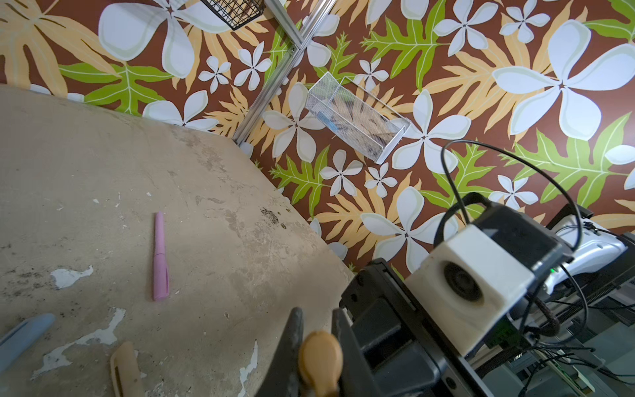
Prompt: depth from camera for the point at <448, 195>
Response: 0.640m

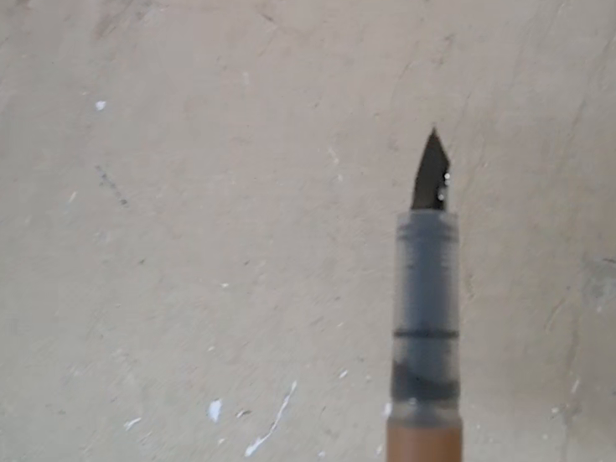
Prompt: depth from camera for the point at <458, 149>
Response: 0.220m

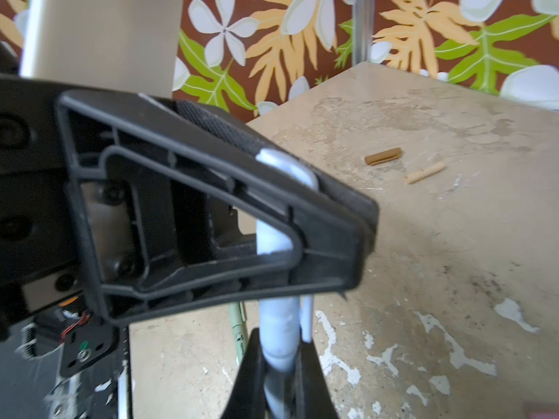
Prompt: depth from camera for the point at <431, 159>
Response: 0.379m

